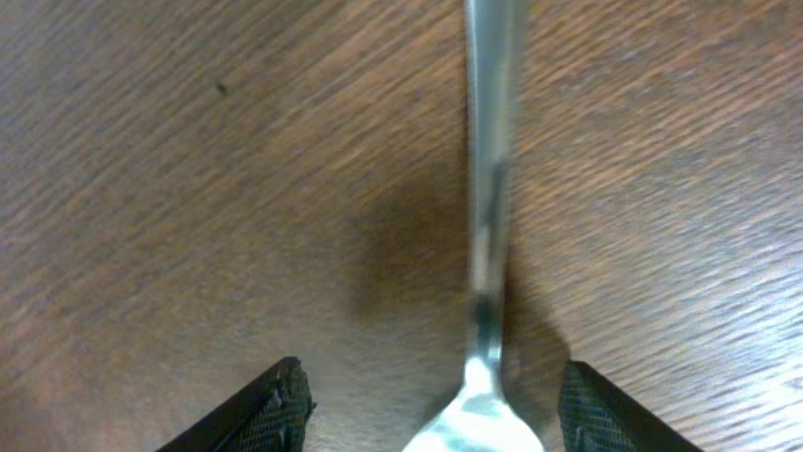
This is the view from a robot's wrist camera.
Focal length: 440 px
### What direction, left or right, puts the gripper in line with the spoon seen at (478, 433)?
Right, that's it.

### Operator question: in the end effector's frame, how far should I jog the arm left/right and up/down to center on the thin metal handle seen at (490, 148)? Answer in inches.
The gripper should go 0.5 in right and 1.8 in up.

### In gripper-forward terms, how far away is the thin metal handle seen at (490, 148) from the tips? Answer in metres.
0.022 m forward.

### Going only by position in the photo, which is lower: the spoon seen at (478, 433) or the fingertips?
In the photo, the spoon seen at (478, 433) appears lower than the fingertips.

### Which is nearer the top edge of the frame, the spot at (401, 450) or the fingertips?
The fingertips are nearer the top of the frame than the spot at (401, 450).

